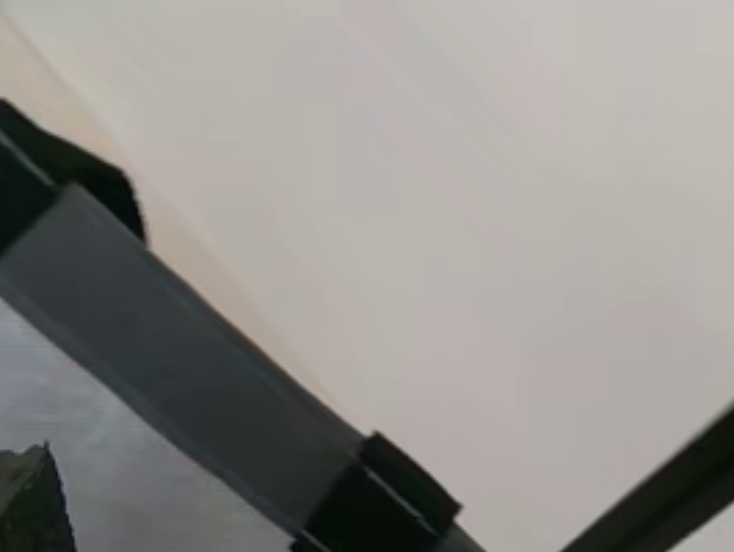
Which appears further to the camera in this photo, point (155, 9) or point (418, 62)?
point (155, 9)

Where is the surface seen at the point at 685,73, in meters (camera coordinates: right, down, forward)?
(0.152, -0.097, 0.516)

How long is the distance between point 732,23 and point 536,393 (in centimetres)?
24.4

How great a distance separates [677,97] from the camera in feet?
1.712

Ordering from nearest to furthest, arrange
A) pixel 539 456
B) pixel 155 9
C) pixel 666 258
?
pixel 666 258, pixel 539 456, pixel 155 9

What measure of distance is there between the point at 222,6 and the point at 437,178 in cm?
18.4

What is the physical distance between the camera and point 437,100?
2.044ft

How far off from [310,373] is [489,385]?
6.17 inches

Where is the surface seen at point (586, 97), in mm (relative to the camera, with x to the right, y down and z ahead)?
(112, -90, 556)

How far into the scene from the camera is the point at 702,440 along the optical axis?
569 millimetres

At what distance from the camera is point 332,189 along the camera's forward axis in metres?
0.697

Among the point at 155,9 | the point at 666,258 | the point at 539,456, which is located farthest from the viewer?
the point at 155,9

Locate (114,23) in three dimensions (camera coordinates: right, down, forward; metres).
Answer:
(-0.168, -0.169, 0.792)

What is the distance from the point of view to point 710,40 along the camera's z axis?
0.503 metres

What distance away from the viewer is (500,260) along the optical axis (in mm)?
627

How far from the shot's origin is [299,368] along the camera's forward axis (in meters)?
0.773

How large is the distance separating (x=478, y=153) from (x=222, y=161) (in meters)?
0.216

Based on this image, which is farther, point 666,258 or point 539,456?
point 539,456

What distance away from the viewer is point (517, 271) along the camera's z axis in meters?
0.621

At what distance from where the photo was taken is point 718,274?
53.6 cm

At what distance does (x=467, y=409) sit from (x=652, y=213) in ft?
0.634

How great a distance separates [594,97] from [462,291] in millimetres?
153

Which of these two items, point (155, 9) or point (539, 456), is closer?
point (539, 456)
